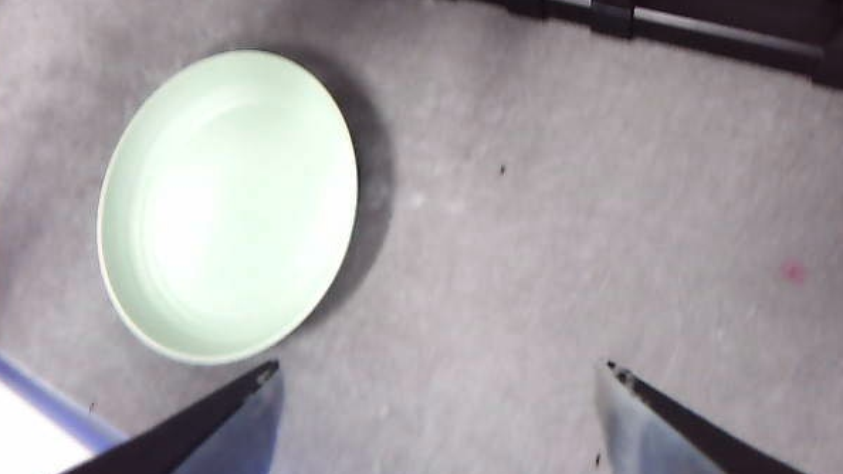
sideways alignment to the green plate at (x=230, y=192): 151 millimeters to the left
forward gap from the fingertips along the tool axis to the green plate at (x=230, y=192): 320 millimeters
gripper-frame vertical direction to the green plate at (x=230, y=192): down
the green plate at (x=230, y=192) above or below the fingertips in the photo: above
